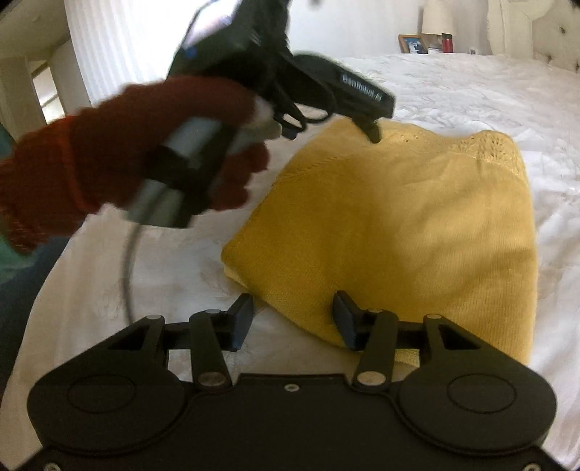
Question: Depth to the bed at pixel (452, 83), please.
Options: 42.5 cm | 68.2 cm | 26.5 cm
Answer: 42.5 cm

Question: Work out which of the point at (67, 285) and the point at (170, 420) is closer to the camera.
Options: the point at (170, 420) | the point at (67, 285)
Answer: the point at (170, 420)

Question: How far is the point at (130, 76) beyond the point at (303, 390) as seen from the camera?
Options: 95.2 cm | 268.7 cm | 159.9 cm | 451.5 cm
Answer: 95.2 cm

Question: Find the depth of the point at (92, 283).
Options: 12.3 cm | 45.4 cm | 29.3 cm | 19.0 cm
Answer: 19.0 cm

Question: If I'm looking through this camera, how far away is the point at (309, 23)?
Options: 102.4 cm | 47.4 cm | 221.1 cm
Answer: 102.4 cm

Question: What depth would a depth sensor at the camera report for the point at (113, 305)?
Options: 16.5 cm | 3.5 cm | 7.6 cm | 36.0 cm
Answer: 16.5 cm

